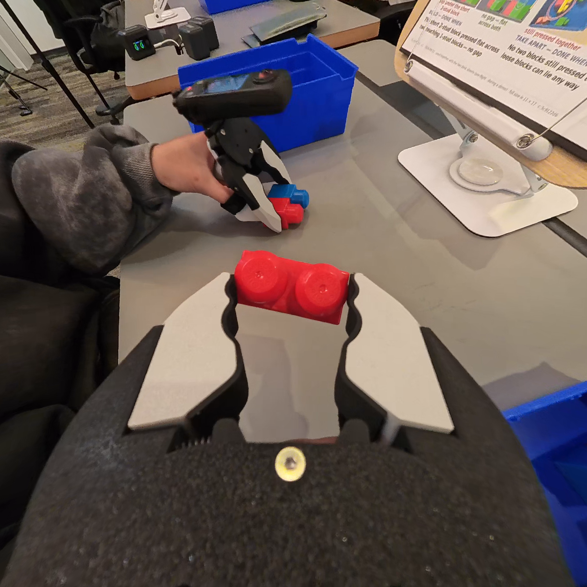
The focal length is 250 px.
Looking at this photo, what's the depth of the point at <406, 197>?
38.7 cm
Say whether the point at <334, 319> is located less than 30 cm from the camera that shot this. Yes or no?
Yes
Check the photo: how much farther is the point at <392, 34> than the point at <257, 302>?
87.6 cm
